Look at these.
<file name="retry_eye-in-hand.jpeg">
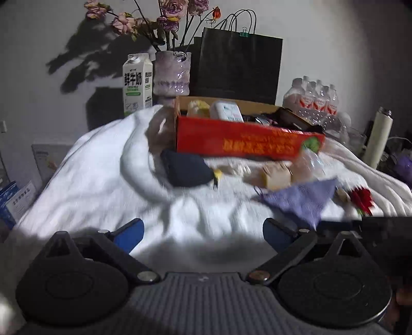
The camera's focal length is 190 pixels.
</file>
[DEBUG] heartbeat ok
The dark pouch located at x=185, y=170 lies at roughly 0.30 m from the camera.
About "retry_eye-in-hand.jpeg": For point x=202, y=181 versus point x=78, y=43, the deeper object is point x=78, y=43.
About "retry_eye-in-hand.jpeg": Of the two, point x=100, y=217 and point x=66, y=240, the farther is point x=100, y=217.
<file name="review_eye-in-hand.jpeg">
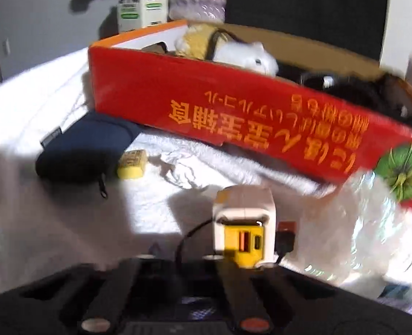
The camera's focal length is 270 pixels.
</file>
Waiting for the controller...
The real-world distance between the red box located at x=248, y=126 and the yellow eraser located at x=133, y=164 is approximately 0.10 m.
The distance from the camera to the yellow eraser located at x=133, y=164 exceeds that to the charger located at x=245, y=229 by 0.08 m.
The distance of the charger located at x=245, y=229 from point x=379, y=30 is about 0.37 m.
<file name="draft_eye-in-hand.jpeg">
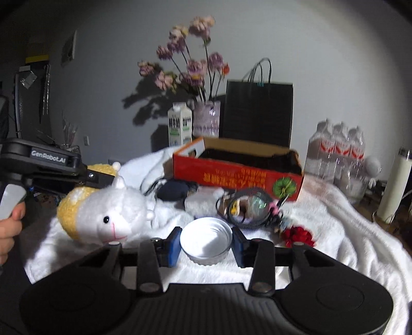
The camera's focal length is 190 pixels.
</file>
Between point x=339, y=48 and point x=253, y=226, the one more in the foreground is point x=253, y=226.
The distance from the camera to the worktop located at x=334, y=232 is 0.31 m.
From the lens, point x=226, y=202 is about 0.38 m away.
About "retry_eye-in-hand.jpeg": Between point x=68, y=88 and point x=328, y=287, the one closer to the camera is point x=328, y=287.
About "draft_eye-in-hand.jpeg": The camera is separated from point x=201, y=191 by 0.41 m.
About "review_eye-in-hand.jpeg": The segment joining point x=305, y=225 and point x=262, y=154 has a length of 0.08 m.
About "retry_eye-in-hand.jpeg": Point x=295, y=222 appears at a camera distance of 0.22 m.
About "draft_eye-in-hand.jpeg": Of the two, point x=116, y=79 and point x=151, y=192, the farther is point x=116, y=79.
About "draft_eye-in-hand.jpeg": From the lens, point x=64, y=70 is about 1.34 m away.
